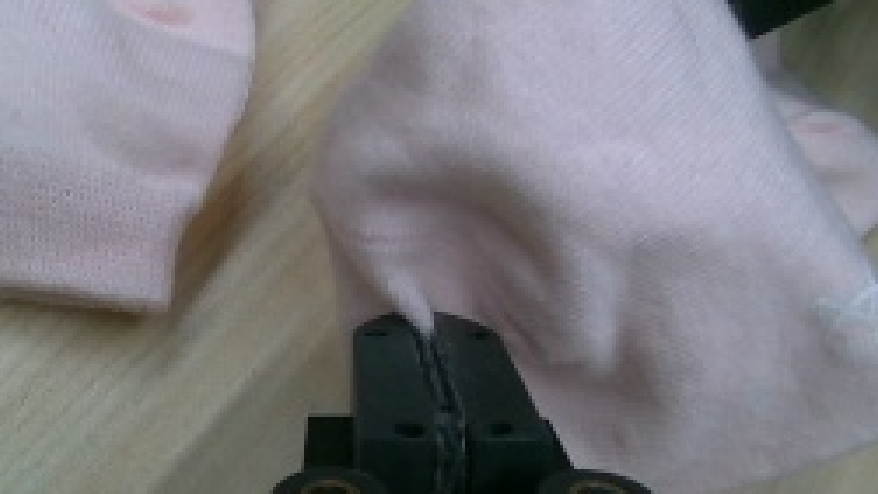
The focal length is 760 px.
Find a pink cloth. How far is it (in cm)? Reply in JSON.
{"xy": [571, 190], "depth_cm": 8.5}
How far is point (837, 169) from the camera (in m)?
0.149
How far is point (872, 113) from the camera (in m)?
0.180
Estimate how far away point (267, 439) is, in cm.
11.5
